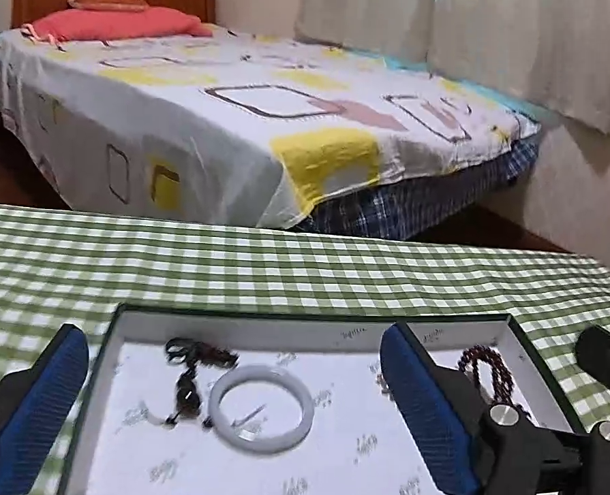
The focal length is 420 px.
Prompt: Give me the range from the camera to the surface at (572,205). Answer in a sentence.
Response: The surface at (572,205) has a depth from the camera of 150.4 centimetres.

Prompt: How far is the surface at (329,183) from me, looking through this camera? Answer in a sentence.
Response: The distance from the camera to the surface at (329,183) is 58.7 centimetres.

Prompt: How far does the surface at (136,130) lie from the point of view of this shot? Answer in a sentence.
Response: Along the camera's viewing axis, the surface at (136,130) is 68.4 centimetres out.

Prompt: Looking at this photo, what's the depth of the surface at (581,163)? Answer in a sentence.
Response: The camera sees the surface at (581,163) at a depth of 142.7 centimetres.

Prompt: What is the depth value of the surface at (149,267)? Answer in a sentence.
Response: The surface at (149,267) appears at a camera distance of 40.3 centimetres.

